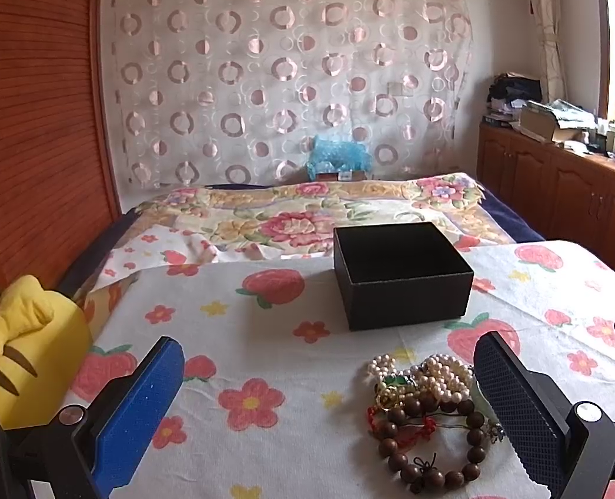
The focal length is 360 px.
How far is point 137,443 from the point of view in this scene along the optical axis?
77 mm

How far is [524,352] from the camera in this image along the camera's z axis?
0.296 m

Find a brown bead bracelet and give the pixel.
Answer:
[434, 448]

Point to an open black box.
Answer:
(403,275)

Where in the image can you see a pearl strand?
[440,374]

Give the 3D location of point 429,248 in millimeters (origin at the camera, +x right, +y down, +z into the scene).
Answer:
(150, -1, 429)

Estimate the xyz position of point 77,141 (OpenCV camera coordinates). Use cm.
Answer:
(-76.8, -34.5, 98.4)

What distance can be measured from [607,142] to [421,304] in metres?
1.842

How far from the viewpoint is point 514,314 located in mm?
348

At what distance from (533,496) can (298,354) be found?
0.779ft

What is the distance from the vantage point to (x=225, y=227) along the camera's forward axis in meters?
1.257

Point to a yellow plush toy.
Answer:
(16, 354)

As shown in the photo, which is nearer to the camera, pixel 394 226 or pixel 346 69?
pixel 394 226

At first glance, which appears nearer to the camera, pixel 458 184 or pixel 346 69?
pixel 458 184

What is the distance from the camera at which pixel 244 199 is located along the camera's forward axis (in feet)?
4.802

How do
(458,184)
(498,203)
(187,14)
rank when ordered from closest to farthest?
(498,203), (458,184), (187,14)

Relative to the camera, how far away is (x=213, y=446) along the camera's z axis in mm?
236

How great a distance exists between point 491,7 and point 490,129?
86.4 centimetres

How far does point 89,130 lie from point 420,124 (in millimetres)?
1836

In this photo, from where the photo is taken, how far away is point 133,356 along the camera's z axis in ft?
1.059

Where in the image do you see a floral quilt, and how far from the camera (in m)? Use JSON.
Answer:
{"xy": [319, 213], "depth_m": 1.335}

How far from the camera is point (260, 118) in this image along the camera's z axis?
2046 mm
